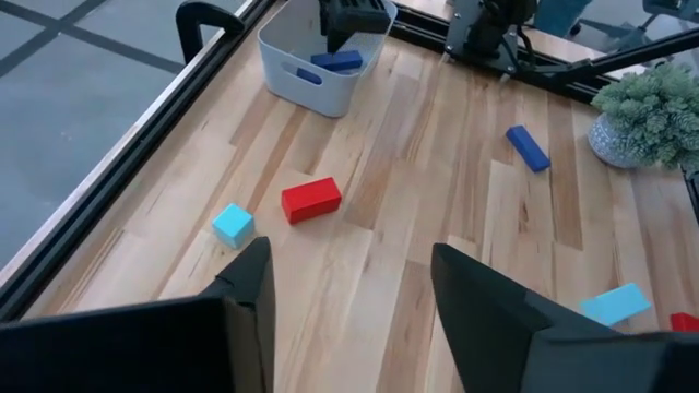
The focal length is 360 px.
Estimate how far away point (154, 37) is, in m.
1.751
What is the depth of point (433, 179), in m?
0.464
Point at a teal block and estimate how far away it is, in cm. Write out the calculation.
Position in the image: (234, 223)
Edge pixels: (221, 241), (244, 211)
Apparent size = √((244 − 221)² + (241 − 211)²) = 38 px
True size ≈ 3.9 cm
Distance = focal length × true size / apparent size = 360 × 3.9 / 38 = 36.9 cm
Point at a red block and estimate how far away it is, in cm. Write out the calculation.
Position in the image: (311, 200)
Edge pixels: (284, 208), (339, 191)
Apparent size = √((339 − 284)² + (208 − 191)²) = 58 px
True size ≈ 6.3 cm
Distance = focal length × true size / apparent size = 360 × 6.3 / 58 = 39.1 cm
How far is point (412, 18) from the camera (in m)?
0.628
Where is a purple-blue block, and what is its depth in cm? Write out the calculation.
Position in the image: (520, 138)
Edge pixels: (512, 128), (543, 168)
Apparent size = √((543 − 512)² + (168 − 128)²) = 51 px
True size ≈ 7.5 cm
Distance = focal length × true size / apparent size = 360 × 7.5 / 51 = 52.9 cm
